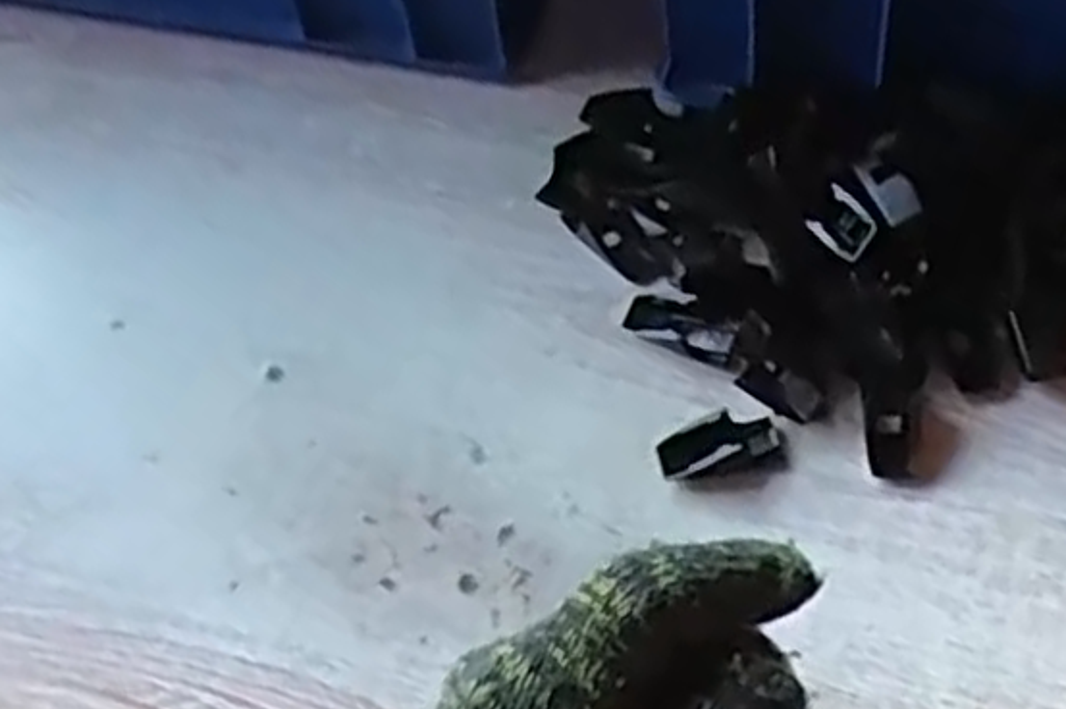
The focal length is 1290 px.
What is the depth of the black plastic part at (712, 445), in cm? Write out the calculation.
Edges: (657, 459), (781, 431)
Physical size ≈ 4.2 cm
Apparent size = √((781 − 657)² + (459 − 431)²) = 127 px
Depth = focal length × physical size ÷ apparent size = 1290 × 4.2 ÷ 127 = 42.7 cm
